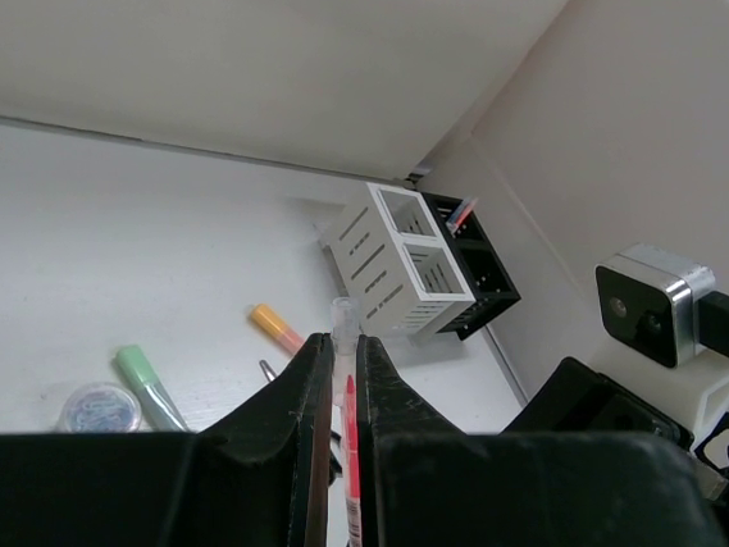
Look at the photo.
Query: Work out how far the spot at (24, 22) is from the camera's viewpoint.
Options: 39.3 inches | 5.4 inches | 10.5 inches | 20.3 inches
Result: 20.3 inches
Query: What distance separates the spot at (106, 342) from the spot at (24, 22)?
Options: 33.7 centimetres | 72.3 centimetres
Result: 33.7 centimetres
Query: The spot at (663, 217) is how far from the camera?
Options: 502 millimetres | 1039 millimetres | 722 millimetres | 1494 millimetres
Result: 722 millimetres
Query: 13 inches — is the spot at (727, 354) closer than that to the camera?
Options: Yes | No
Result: Yes
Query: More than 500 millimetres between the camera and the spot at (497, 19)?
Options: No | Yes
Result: Yes
